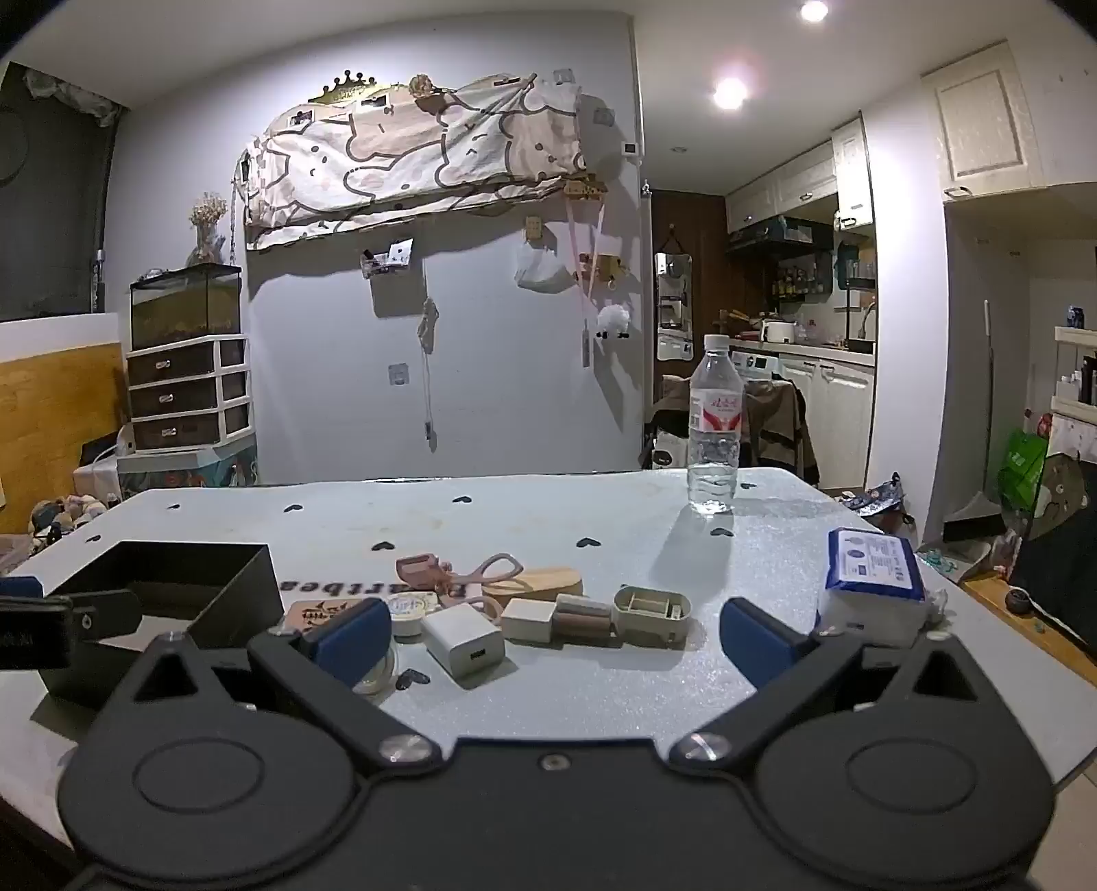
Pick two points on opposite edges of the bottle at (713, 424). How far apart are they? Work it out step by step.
Actual size ≈ 6.7 cm
Edge pixels: (689, 424), (741, 425)
Size in the image = √((741 - 689)² + (425 - 424)²) = 52 px
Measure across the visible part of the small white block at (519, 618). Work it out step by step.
Actual size ≈ 3.9 cm
Edge pixels: (502, 617), (551, 622)
Size in the image = √((551 - 502)² + (622 - 617)²) = 49 px
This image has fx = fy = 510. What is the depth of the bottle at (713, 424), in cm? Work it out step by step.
Distance from the camera = focal length × actual size / size in the image = 510 × 6.7 / 52 = 65.7 cm
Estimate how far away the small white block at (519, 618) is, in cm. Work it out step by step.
Distance from the camera = focal length × actual size / size in the image = 510 × 3.9 / 49 = 40.6 cm
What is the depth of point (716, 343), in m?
0.611
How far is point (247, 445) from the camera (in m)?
1.287
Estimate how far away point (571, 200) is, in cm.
120.9
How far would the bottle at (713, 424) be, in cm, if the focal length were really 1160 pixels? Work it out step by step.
Distance from the camera = focal length × actual size / size in the image = 1160 × 6.7 / 52 = 149.5 cm
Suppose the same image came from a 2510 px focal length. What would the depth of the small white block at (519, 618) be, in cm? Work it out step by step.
Distance from the camera = focal length × actual size / size in the image = 2510 × 3.9 / 49 = 199.8 cm
